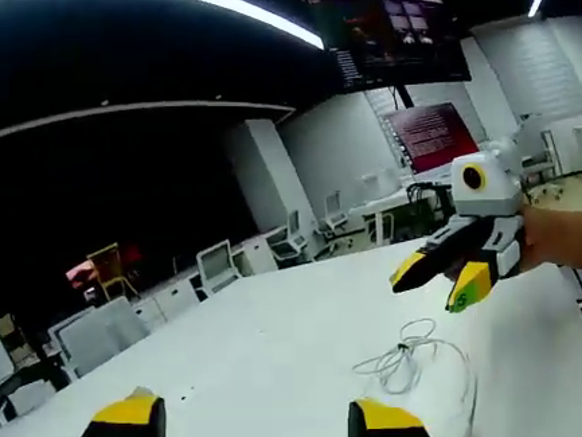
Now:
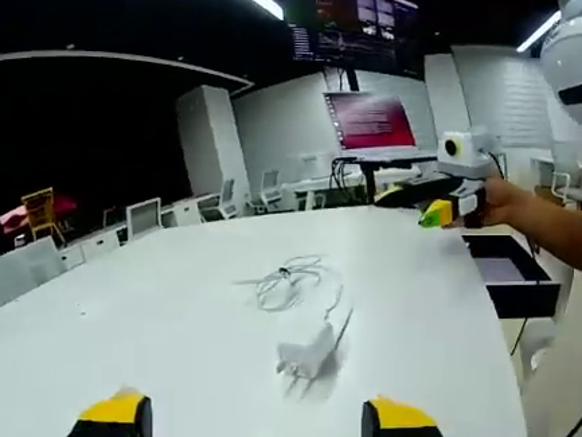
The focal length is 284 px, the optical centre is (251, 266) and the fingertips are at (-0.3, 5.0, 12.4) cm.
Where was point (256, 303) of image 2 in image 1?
[377, 385]
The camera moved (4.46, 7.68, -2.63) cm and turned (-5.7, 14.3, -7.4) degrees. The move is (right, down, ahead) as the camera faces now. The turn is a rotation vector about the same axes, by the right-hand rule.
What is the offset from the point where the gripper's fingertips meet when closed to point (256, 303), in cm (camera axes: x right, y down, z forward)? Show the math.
Match in image 1: (377, 385)
Lens distortion: too large to triangulate
Depth ~ 36.8 cm
Right of the camera = (x - centre x) * depth / focal length = (256 - 251) * 36.8 / 284 = 0.6 cm
Down from the camera = (y - centre y) * depth / focal length = (303 - 266) * 36.8 / 284 = 4.8 cm
From the fingertips = (right, down, depth) - fingertips = (0.6, 4.8, 36.8) - (-0.3, 5.0, 12.4) = (0.9, -0.2, 24.4) cm
Is that point where the fingertips would close? no
